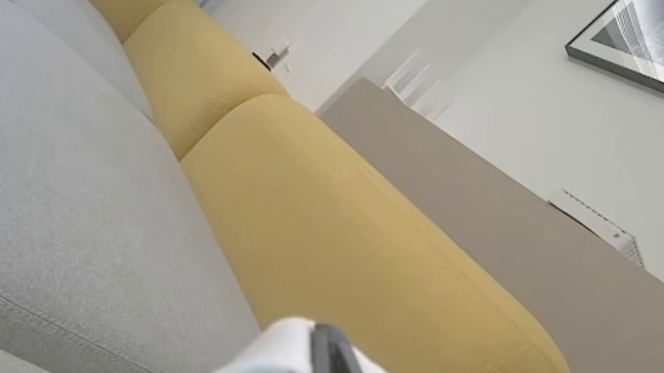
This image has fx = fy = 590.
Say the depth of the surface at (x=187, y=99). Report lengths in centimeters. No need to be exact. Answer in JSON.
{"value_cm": 179}

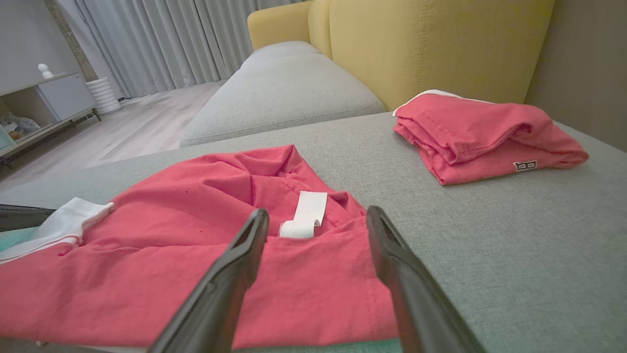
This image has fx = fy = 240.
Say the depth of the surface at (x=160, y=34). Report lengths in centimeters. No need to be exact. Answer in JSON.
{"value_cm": 301}

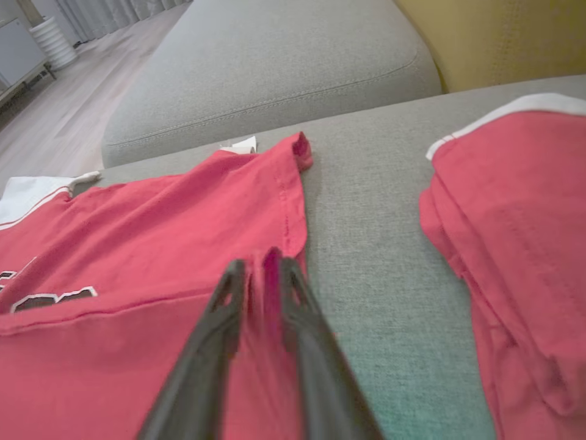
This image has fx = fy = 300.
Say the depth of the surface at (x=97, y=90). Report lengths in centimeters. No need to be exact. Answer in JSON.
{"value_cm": 186}

